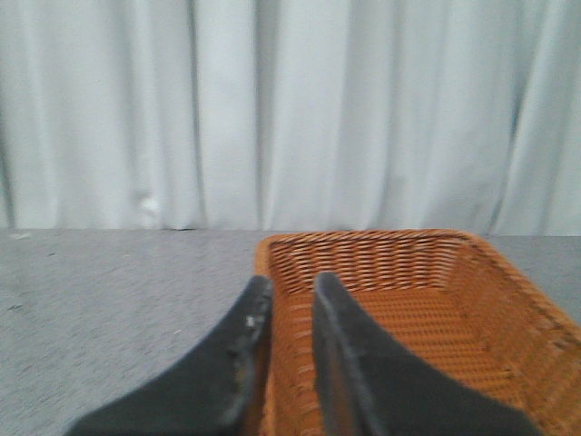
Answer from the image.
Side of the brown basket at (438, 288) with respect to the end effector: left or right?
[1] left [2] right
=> 2
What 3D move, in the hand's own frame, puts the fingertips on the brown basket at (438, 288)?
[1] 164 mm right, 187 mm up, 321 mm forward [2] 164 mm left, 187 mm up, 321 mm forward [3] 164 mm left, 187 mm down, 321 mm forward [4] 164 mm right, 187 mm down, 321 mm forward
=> 4
